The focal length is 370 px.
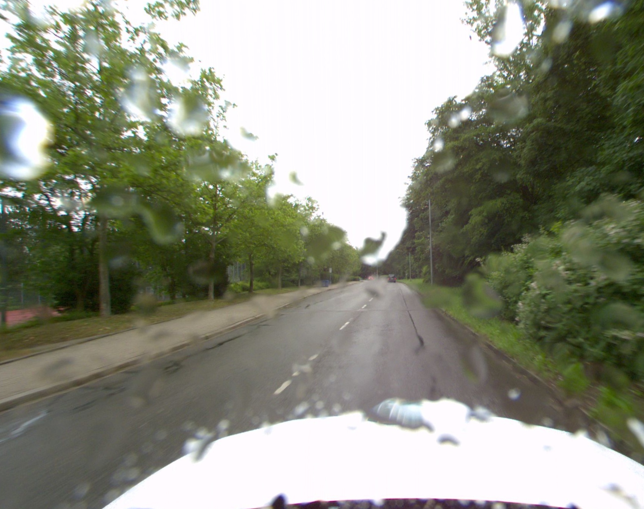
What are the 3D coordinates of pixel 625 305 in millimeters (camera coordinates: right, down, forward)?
(3606, 586, 3793)

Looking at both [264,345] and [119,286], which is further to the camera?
[119,286]

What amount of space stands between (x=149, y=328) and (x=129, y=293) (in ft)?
19.0

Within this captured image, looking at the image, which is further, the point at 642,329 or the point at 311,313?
the point at 311,313

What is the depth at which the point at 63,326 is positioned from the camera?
12835 mm

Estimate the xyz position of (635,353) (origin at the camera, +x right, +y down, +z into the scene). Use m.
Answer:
(3.49, 1.09, 3.50)

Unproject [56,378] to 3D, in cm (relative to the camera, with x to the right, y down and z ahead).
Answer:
(-406, 195, 667)

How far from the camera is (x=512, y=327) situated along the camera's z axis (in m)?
7.40

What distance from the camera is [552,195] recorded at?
1578cm

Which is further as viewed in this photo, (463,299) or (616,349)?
(463,299)

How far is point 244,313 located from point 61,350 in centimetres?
797

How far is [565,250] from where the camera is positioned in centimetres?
567

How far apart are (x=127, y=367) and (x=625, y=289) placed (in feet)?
27.2

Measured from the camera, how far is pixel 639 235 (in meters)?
3.55

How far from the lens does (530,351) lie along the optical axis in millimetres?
5566

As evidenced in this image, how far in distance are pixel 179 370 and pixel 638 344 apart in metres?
6.92

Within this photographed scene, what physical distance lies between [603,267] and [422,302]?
15.7m

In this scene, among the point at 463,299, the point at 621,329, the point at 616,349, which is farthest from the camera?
the point at 463,299

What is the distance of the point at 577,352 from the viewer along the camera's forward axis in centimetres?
475

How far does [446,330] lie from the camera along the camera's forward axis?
30.9ft

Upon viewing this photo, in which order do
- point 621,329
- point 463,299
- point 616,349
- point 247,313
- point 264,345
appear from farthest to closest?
1. point 247,313
2. point 463,299
3. point 264,345
4. point 616,349
5. point 621,329

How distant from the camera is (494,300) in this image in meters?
9.11

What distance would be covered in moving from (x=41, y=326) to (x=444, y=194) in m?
20.9
